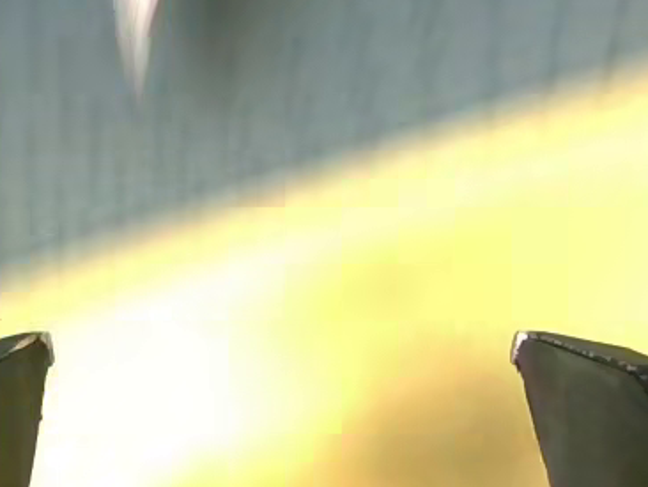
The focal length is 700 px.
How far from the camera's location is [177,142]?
0.866 feet

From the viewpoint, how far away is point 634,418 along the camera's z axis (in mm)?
82

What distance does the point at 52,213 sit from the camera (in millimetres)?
273

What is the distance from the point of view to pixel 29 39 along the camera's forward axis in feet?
0.710

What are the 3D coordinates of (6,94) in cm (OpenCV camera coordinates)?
(-10.8, -5.1, 23.0)

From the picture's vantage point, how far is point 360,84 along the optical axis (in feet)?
0.872

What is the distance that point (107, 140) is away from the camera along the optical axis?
255 mm

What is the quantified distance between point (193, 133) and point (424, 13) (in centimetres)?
9.1

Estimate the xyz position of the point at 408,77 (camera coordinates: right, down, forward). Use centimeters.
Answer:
(3.0, -6.1, 26.9)

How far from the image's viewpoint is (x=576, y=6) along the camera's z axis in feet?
0.874

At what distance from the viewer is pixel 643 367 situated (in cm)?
8.3

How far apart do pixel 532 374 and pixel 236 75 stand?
17.6cm

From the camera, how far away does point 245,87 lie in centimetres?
25.4

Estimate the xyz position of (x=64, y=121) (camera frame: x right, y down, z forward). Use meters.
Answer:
(-0.093, -0.044, 0.245)

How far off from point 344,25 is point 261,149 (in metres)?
0.057
